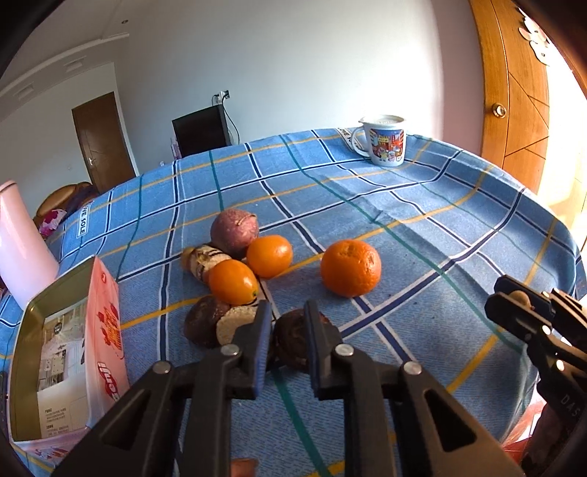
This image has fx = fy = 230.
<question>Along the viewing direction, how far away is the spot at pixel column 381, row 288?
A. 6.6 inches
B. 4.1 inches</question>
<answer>A.</answer>
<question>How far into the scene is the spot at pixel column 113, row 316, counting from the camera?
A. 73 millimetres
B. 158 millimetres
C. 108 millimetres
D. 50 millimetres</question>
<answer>B.</answer>
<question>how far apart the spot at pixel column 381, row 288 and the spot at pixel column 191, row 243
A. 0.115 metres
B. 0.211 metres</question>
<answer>B.</answer>
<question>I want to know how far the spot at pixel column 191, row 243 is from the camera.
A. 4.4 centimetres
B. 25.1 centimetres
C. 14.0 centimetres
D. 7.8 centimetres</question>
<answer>B.</answer>
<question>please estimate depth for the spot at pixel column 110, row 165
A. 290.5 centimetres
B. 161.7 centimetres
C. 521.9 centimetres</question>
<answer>A.</answer>
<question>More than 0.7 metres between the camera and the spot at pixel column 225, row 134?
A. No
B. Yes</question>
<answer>B.</answer>
